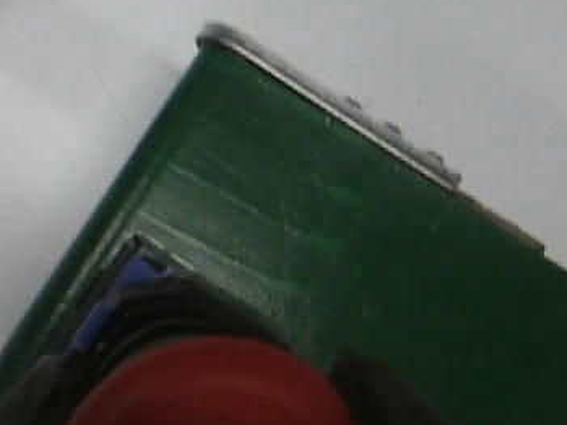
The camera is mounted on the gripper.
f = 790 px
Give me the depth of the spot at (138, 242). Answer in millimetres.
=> 201 millimetres, roughly.
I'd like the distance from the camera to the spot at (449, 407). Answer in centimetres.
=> Roughly 22.3 centimetres.
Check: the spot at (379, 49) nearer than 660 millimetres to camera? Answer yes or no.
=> Yes
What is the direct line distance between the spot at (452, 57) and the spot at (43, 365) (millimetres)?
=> It comes to 228 millimetres.
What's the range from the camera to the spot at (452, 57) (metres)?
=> The depth is 0.306 metres.
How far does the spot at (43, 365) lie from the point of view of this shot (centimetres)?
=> Its depth is about 11.7 centimetres.
